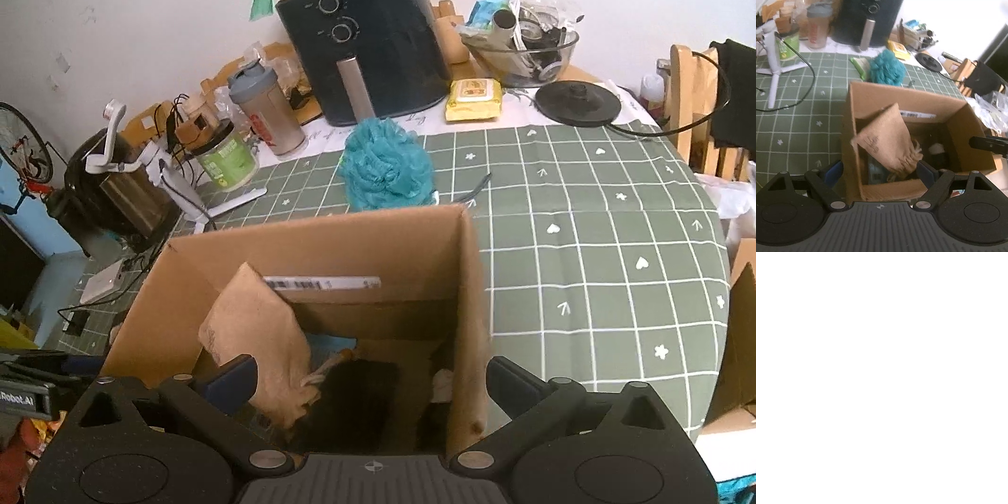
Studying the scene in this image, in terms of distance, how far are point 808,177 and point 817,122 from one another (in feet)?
0.871

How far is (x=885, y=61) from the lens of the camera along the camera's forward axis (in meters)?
0.375

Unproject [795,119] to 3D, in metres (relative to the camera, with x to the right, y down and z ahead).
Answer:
(-0.210, -0.016, 0.305)

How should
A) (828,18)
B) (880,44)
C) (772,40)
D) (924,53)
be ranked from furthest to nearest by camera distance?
(924,53) → (880,44) → (828,18) → (772,40)

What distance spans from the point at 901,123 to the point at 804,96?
27.1cm

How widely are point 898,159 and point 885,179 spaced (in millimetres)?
56

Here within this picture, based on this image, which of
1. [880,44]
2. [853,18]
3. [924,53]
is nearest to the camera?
[853,18]

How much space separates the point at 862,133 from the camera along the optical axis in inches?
8.97

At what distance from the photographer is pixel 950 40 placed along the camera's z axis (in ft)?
2.864

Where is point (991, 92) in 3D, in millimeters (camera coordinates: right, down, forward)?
(632, -194, 637)

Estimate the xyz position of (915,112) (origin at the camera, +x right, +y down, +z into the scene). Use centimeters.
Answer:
(6.6, -2.6, 27.6)

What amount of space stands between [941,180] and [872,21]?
0.517 meters

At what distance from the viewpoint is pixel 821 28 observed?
377 mm

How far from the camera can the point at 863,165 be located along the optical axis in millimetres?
293

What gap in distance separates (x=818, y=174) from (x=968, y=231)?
3.90 inches

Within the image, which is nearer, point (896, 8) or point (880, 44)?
point (896, 8)

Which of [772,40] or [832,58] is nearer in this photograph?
[772,40]

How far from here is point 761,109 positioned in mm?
282

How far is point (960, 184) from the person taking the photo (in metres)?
0.084

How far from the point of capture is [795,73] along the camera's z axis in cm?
37.2

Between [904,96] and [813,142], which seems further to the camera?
[813,142]

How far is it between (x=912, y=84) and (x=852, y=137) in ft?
1.357

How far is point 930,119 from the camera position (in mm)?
307
